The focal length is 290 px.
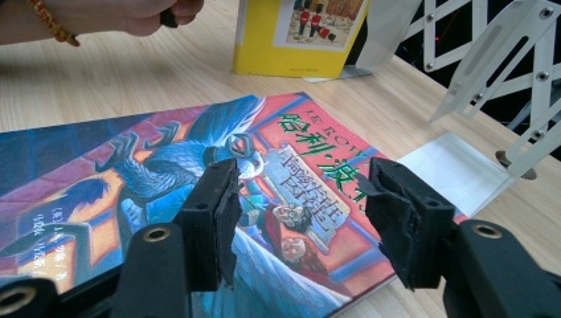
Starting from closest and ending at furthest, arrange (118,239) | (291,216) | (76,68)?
1. (118,239)
2. (291,216)
3. (76,68)

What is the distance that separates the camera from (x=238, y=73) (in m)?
0.36

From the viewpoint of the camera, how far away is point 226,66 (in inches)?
14.29

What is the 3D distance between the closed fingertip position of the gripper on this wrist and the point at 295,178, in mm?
71

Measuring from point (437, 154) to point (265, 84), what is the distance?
0.22 metres

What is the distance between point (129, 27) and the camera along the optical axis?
262 mm

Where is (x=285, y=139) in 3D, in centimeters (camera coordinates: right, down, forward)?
(0.4, -1.4, 21.0)

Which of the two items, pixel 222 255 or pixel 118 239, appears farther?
pixel 118 239

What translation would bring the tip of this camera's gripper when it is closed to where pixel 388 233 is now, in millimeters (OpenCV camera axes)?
(25, 16, -24)

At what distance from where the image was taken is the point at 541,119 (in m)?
0.30

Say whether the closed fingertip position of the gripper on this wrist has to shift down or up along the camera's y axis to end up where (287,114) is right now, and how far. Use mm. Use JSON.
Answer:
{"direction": "up", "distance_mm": 42}

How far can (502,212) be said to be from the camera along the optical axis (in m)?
0.28

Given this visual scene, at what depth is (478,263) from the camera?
0.184 feet

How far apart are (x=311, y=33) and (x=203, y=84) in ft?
0.47

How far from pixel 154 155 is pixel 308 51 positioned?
0.26 m

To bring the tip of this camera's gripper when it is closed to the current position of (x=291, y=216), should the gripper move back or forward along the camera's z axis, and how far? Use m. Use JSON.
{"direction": "forward", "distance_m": 0.047}

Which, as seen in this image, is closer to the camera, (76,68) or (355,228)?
(355,228)

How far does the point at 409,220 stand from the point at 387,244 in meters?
0.02

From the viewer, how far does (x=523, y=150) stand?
323 millimetres

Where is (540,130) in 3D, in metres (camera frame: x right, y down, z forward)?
(0.277, -0.030, 0.303)

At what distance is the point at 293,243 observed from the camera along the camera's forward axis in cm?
14.7

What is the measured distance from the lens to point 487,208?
0.28 m

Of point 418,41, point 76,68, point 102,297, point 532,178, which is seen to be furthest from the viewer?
point 418,41

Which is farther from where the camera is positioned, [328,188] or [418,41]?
[418,41]

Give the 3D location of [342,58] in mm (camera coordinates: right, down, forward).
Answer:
(83, -134, 386)

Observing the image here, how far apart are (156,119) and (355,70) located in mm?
326

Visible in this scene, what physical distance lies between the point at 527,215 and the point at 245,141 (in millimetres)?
298
